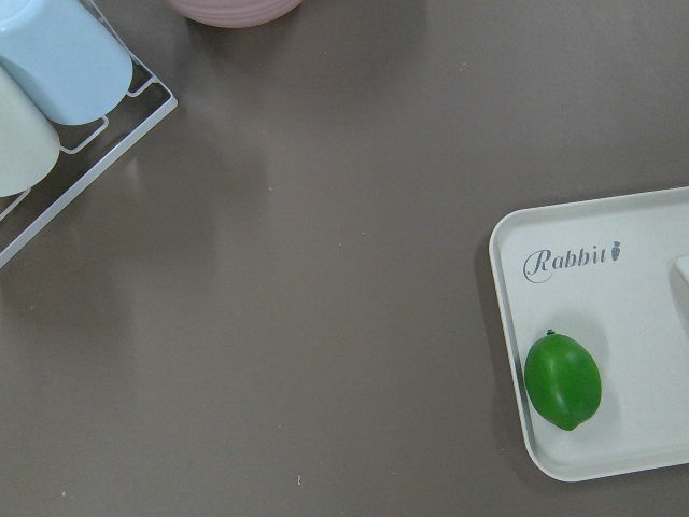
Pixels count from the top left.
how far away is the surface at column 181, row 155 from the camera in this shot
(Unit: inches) 17.5
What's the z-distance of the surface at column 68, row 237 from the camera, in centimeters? 43.1
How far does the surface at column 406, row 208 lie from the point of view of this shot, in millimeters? 437
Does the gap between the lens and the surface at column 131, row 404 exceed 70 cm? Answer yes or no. no
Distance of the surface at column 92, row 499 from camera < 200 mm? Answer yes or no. no
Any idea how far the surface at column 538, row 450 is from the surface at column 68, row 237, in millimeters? 432
